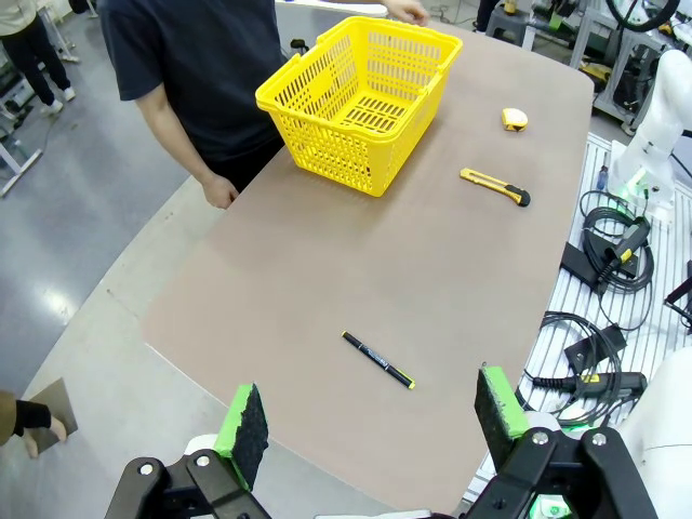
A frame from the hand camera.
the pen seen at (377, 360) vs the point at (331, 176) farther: point at (331, 176)
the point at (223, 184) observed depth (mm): 903
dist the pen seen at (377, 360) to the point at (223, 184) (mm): 586
